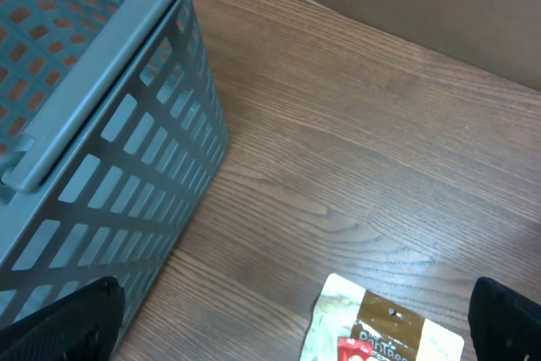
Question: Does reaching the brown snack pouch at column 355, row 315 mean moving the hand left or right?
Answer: right

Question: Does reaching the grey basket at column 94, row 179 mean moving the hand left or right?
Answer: left

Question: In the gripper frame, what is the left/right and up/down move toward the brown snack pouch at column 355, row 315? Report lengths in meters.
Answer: Go 0.067 meters right and 0.208 meters down.

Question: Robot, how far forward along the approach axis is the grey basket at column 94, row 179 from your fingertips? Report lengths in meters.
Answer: Roughly 0.093 meters.

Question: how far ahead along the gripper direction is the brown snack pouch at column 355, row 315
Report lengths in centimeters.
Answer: Around 17.7 centimeters to go.

